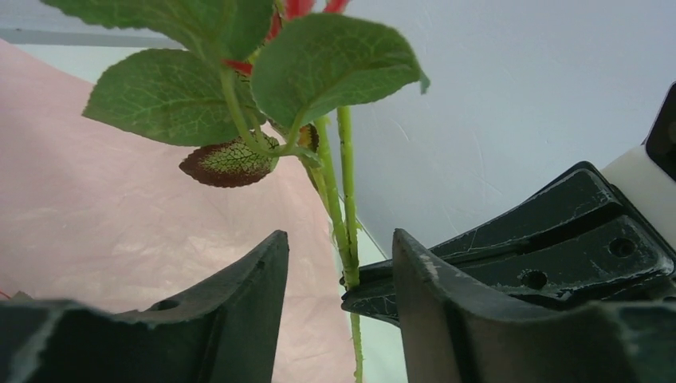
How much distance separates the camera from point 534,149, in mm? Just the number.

624

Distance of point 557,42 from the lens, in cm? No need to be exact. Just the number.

56

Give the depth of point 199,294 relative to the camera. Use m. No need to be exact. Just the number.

0.08

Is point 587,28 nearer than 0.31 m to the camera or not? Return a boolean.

False

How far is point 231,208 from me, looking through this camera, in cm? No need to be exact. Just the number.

47

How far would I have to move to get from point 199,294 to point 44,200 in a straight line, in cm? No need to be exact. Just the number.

34

